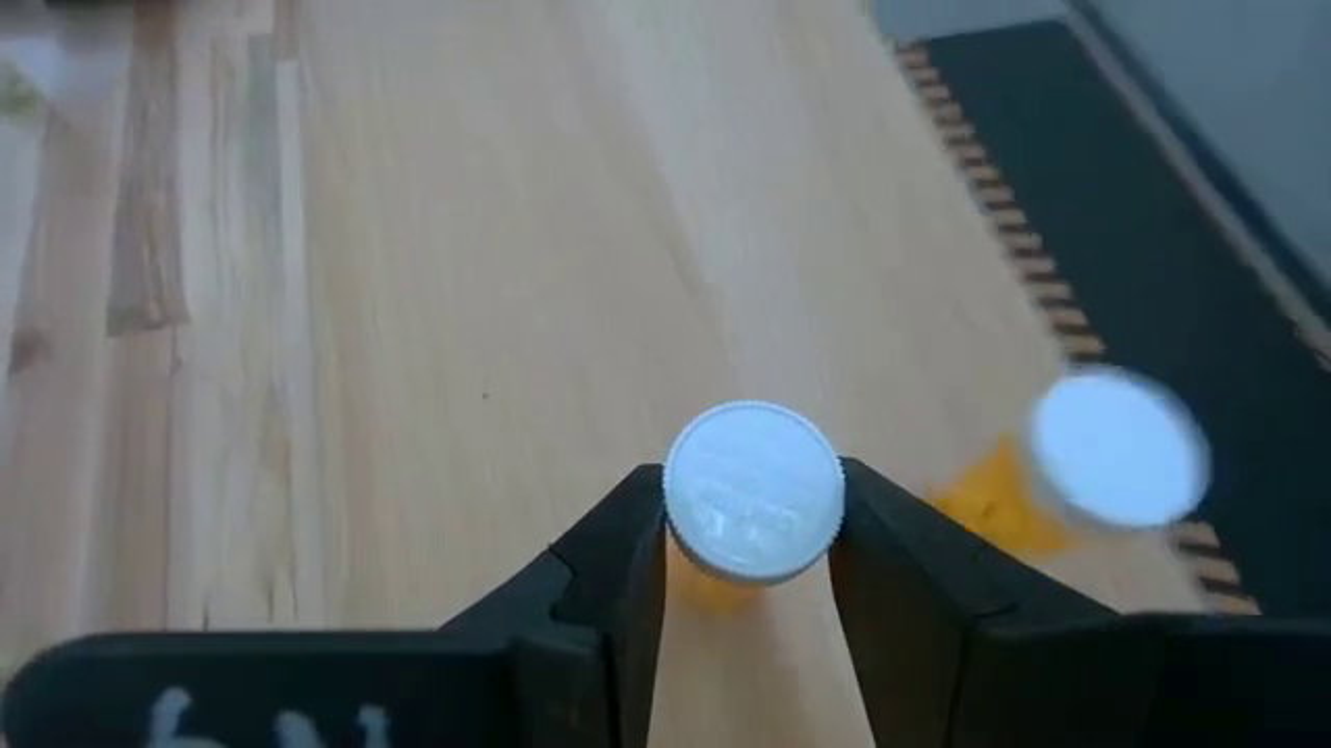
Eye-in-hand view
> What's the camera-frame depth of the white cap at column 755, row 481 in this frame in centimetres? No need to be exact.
9
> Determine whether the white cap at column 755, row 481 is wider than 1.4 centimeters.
yes
